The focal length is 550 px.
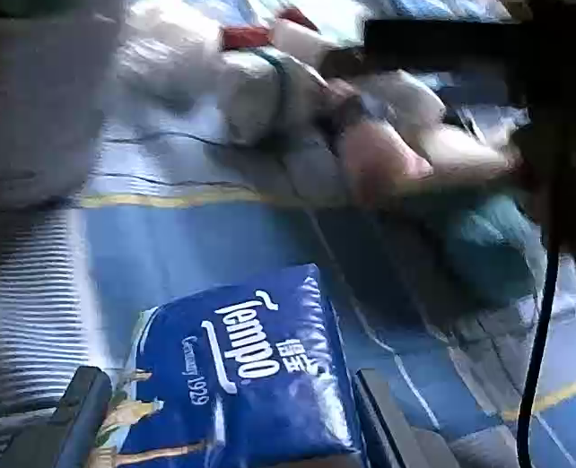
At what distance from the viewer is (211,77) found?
0.333 meters

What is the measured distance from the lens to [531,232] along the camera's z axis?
28.2cm

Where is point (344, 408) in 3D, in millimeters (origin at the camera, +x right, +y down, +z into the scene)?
(10, 30, 92)

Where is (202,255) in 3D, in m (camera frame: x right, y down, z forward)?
(-0.041, 0.011, 0.264)

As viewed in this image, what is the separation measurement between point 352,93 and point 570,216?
179mm

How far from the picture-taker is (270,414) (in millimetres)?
91

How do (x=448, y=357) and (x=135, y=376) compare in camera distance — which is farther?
(x=448, y=357)

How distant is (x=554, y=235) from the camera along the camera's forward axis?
0.706 ft

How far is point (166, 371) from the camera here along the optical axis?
0.345 feet

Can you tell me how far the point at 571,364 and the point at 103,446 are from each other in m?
0.307

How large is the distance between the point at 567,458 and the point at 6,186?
31.5 centimetres

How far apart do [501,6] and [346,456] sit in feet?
4.276

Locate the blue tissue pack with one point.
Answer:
(233,394)

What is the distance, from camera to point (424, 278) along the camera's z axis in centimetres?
31.1

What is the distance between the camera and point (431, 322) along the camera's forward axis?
11.40 inches

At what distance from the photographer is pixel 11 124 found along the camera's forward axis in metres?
0.202

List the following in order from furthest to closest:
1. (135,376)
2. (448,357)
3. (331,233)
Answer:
1. (331,233)
2. (448,357)
3. (135,376)

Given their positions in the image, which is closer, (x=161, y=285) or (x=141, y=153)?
(x=161, y=285)
